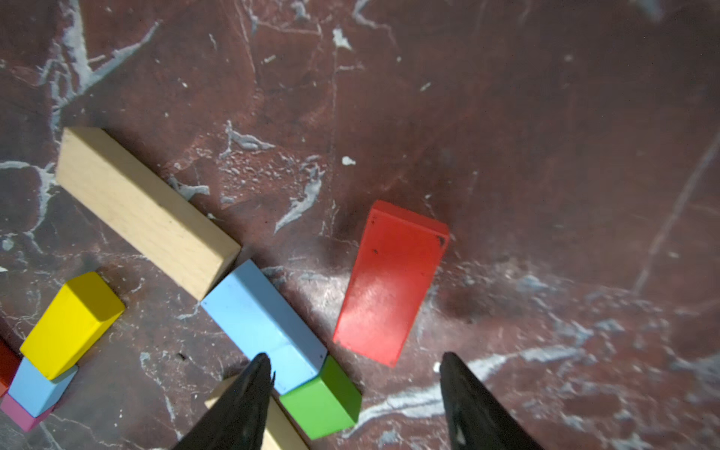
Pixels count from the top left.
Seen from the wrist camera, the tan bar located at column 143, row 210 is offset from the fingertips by 0.10 m left.
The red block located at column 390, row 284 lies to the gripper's right.
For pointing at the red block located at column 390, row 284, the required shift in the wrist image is up.
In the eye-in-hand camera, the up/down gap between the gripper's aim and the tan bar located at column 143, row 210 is 0.04 m up.
